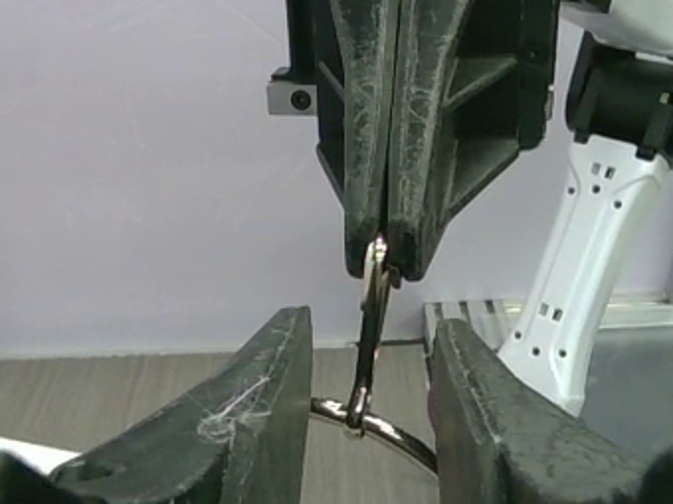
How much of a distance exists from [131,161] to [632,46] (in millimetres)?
506

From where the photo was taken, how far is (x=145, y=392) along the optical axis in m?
0.789

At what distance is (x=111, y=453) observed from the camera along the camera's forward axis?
81 millimetres

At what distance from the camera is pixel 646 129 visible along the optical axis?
49.3 cm

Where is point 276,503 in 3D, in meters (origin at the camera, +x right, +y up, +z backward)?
(-0.007, -0.031, -0.097)

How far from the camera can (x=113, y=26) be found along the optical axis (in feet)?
2.354

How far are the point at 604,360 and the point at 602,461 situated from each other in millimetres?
763

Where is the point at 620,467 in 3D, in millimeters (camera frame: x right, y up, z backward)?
(28, -21, -75)

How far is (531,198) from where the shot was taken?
81.5 centimetres

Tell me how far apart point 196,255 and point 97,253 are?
0.346 feet

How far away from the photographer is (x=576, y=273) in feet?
1.701

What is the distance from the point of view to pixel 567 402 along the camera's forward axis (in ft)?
1.710

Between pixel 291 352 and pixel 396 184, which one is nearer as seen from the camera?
pixel 291 352

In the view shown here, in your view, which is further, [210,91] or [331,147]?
[210,91]

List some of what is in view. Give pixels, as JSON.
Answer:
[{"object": "keyring", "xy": [384, 433]}]

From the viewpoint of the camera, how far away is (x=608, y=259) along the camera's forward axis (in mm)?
512

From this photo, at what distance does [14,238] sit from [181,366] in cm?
22.4
